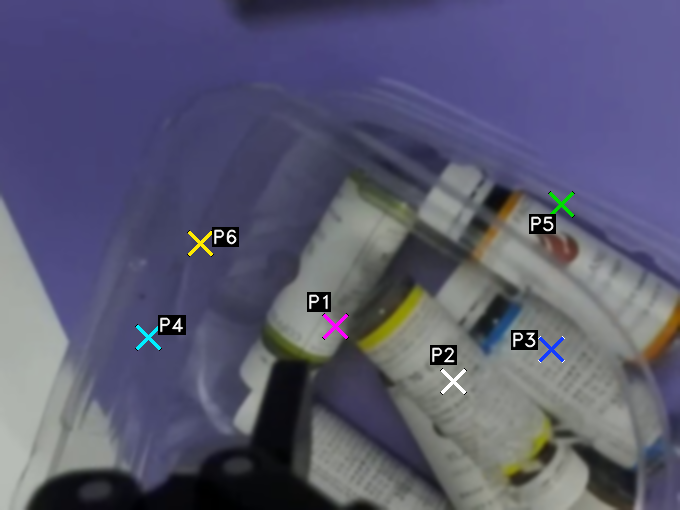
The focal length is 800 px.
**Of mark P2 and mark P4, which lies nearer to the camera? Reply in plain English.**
Mark P2 is nearer.

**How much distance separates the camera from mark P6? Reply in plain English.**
Estimated at 0.278 m.

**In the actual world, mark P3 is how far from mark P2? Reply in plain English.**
Best guess: 0.031 m.

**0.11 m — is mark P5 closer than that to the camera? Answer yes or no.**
No.

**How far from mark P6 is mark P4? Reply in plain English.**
It's about 0.044 m.

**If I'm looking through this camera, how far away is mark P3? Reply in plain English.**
That's 0.223 m.

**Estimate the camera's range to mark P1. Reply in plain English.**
Its depth is about 0.237 m.

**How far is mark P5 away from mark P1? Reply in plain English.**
0.076 m or so.

